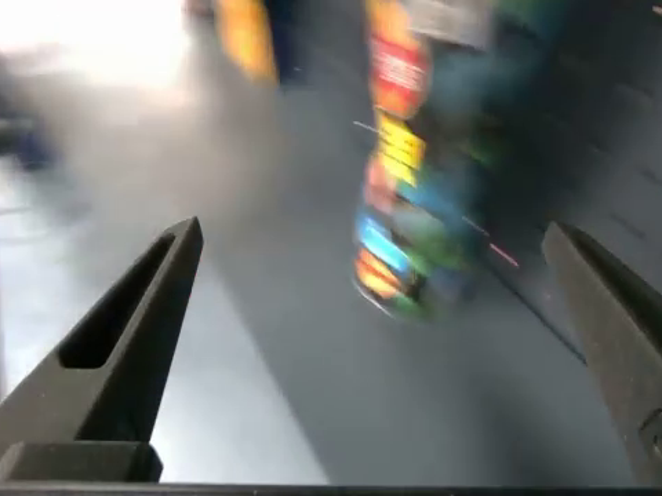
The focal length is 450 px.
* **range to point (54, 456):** 6 centimeters
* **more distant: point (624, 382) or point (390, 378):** point (390, 378)
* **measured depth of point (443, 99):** 17 centimeters
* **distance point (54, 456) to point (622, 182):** 22 centimeters
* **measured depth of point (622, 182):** 19 centimeters
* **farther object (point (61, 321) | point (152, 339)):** point (61, 321)
